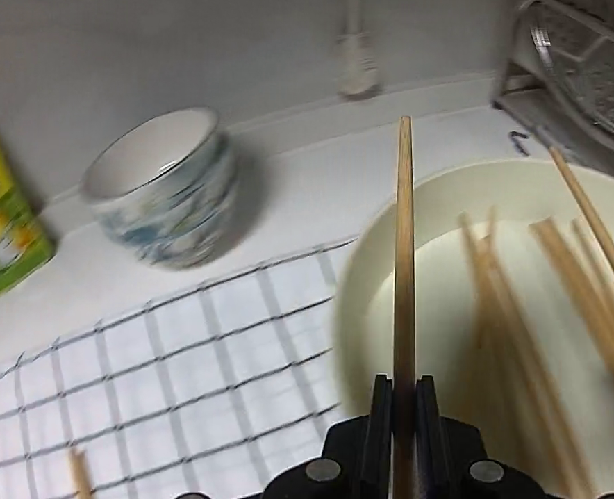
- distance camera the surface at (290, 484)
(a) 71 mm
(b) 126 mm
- a
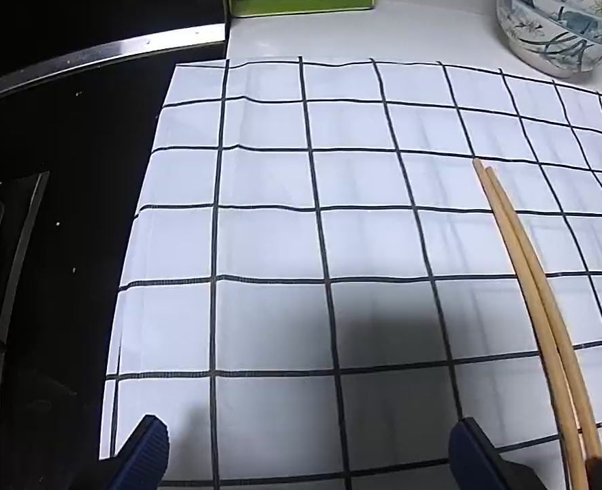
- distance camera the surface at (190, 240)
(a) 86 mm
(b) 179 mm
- b
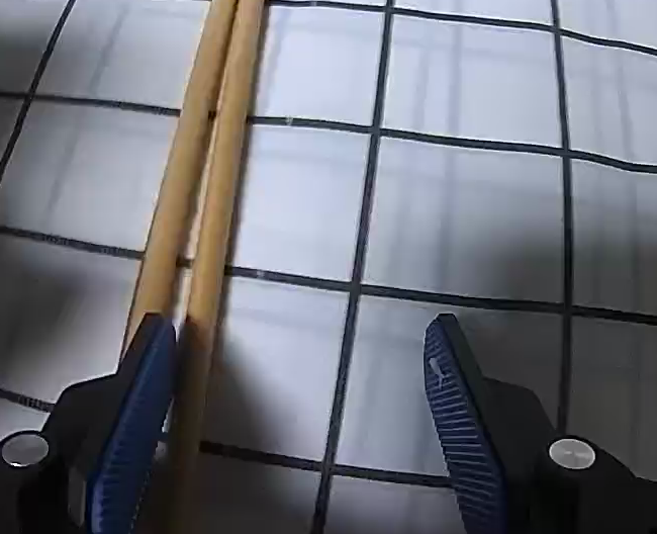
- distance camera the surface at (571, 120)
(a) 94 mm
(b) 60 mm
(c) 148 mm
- c
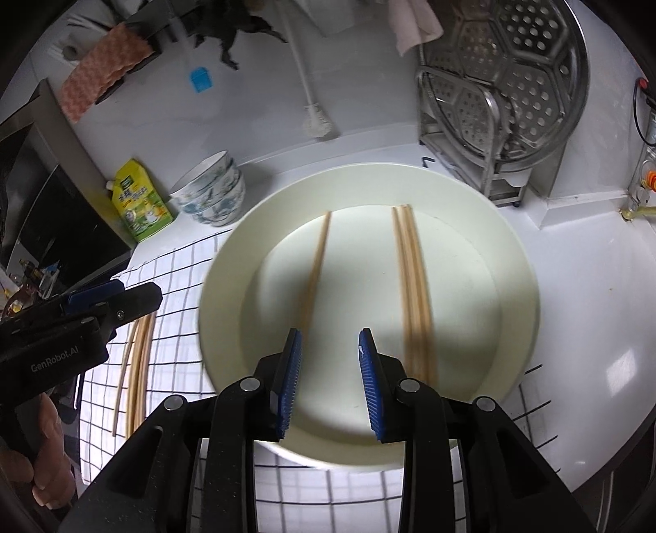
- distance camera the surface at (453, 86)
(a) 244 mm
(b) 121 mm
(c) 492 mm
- a
